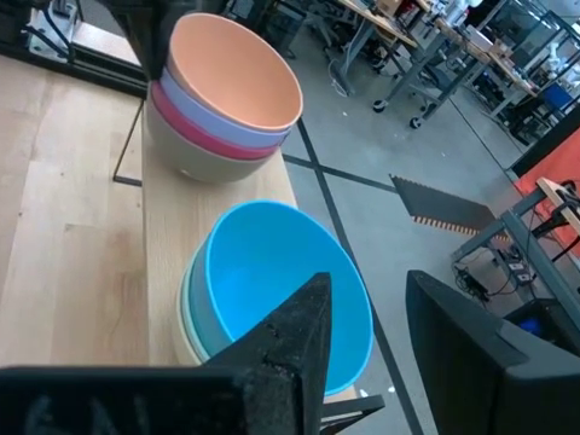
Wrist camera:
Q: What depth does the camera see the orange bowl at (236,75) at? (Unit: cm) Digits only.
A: 45
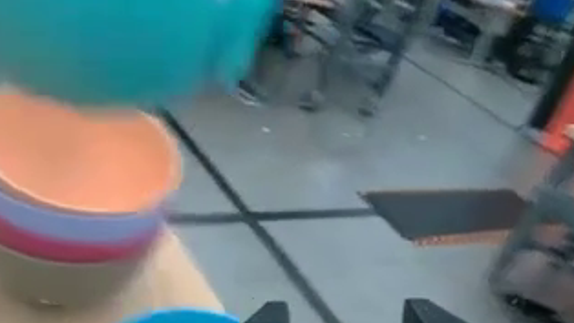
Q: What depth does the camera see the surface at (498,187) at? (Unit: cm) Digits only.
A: 397
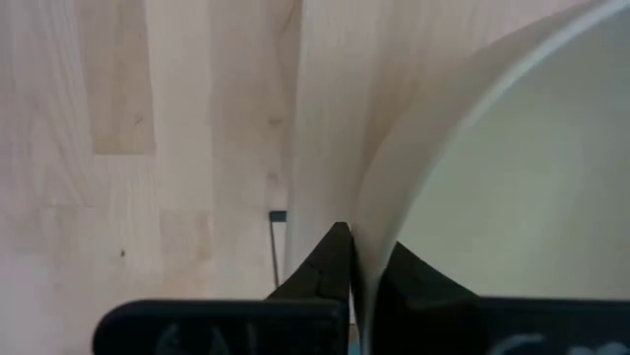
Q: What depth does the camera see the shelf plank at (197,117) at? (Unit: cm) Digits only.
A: 26
